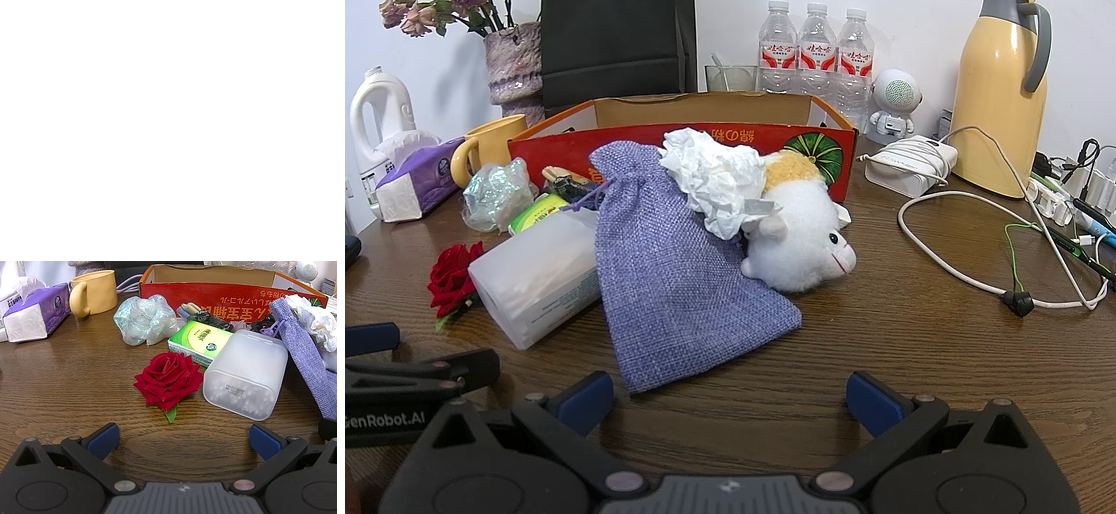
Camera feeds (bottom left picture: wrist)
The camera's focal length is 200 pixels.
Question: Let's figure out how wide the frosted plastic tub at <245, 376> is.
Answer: 2.4 in

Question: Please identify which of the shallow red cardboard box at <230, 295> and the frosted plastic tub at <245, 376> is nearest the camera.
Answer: the frosted plastic tub

